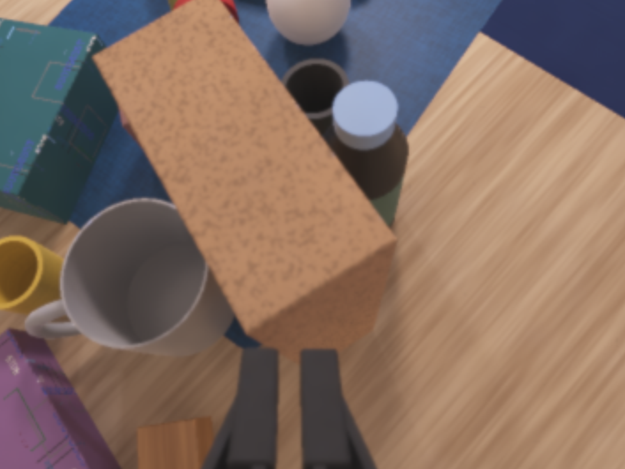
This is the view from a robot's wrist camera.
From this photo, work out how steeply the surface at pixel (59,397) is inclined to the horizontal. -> roughly 89°
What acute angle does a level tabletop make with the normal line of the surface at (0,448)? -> roughly 90°
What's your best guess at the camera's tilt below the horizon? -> roughly 71°
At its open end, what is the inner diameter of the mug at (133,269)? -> roughly 8cm
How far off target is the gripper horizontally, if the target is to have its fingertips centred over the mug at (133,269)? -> roughly 12cm
